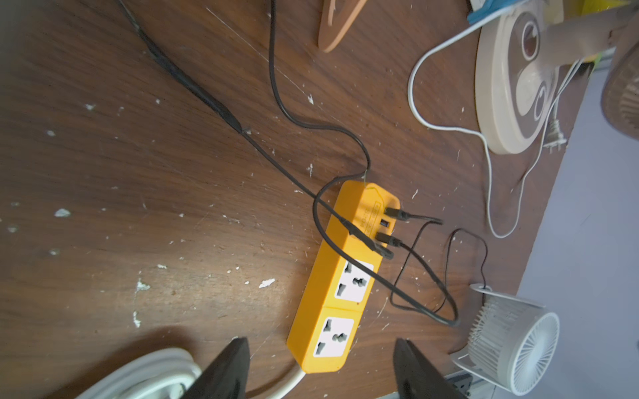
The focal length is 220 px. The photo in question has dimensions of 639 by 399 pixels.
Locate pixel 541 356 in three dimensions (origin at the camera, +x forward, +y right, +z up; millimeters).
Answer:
(331, 331, -199)

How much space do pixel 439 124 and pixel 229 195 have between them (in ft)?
0.81

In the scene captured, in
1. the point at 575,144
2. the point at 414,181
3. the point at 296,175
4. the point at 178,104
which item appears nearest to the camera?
the point at 178,104

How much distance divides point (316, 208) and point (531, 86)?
1.108 ft

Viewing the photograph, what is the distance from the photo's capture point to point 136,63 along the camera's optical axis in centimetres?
12.5

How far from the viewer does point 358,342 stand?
0.27 metres

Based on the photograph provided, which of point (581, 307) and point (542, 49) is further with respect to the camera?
point (581, 307)

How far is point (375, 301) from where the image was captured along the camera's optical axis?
0.27m

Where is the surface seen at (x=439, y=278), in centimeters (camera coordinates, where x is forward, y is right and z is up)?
(33.0, 17.7, -9.0)

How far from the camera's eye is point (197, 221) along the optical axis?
0.15m

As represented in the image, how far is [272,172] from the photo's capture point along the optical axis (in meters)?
0.18

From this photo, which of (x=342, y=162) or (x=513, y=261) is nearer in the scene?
(x=342, y=162)

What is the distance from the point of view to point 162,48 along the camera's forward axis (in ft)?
0.42

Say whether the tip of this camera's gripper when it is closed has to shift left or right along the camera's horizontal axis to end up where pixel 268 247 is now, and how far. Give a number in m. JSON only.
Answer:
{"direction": "left", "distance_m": 0.042}

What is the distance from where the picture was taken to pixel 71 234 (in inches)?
4.70

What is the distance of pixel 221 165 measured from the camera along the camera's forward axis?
0.16m

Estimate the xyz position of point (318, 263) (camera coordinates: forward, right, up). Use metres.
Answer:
(0.204, -0.001, -0.043)

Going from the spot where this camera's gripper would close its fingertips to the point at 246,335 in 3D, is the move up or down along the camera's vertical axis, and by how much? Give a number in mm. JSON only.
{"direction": "down", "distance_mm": 45}

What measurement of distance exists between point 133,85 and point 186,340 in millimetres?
157

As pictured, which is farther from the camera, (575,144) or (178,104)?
(575,144)

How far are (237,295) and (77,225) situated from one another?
103 millimetres

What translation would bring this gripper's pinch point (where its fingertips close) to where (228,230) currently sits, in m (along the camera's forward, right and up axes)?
(0.072, -0.068, 0.038)

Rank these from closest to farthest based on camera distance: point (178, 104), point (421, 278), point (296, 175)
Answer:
1. point (178, 104)
2. point (296, 175)
3. point (421, 278)

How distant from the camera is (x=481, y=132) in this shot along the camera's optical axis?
312 millimetres

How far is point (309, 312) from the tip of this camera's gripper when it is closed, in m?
0.10

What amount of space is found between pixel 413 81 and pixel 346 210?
150 millimetres

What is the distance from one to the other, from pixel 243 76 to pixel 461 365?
485 millimetres
